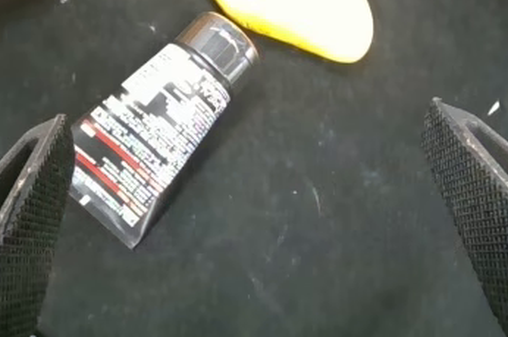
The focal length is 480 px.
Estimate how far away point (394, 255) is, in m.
0.297
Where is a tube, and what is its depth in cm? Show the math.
Pixel: (160, 120)
Endpoints: (89, 212), (214, 15)
Apparent size = sqrt((214 - 89)^2 + (212 - 15)^2) = 233 px
Actual size ≈ 12.9 cm
Distance = focal length * actual size / apparent size = 480 * 12.9 / 233 = 26.6 cm
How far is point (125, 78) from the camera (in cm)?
28.8
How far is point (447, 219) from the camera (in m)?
0.316
